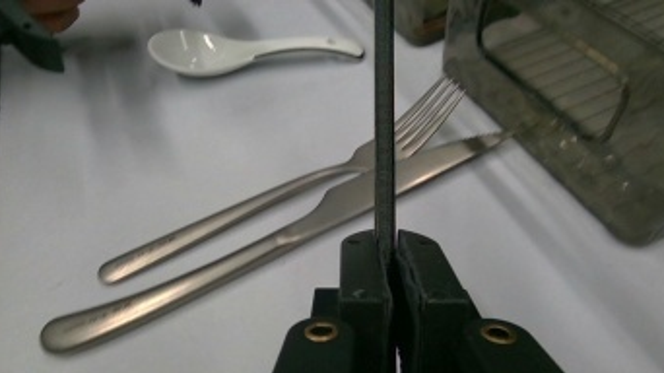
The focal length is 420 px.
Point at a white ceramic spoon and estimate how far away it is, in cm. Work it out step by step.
Position in the image: (224, 51)
Edge pixels: (150, 53), (364, 53)
Apparent span = 364 − 150 = 214 px
Real span ≈ 13.4 cm
Depth = focal length × real span ÷ apparent span = 420 × 13.4 ÷ 214 = 26.3 cm
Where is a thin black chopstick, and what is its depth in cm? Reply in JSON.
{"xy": [383, 117], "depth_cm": 10.9}
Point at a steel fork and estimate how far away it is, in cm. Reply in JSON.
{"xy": [253, 208], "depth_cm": 20.4}
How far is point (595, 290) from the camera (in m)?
0.17
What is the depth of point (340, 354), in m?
0.06
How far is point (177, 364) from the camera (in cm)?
16.7
